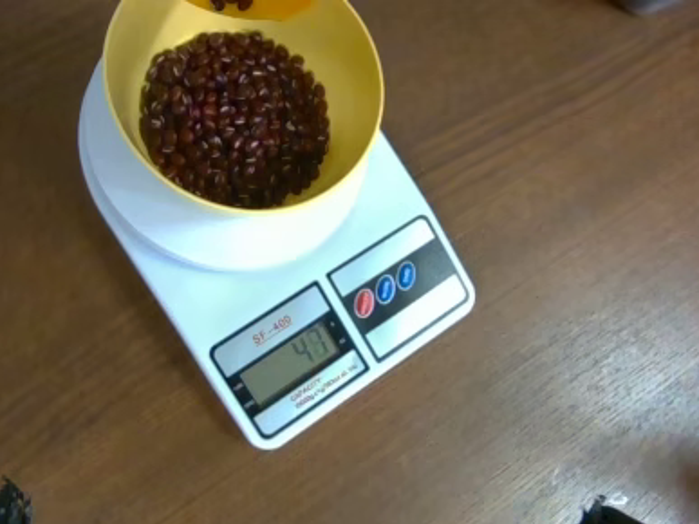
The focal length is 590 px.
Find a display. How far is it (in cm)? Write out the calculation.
Pixel: (300, 355)
Edge pixels: (250, 389), (330, 336)
Apparent size = sqrt((330 - 250)^2 + (389 - 336)^2) = 96 px
Actual size: about 5.0 cm
Distance from the camera = focal length * actual size / apparent size = 590 * 5.0 / 96 = 30.7 cm
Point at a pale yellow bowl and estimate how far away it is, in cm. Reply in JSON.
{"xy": [324, 35], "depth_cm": 28.1}
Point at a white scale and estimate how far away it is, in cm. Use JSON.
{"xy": [304, 300], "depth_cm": 30.8}
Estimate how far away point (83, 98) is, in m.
0.29
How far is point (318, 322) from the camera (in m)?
0.31
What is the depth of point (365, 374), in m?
0.32
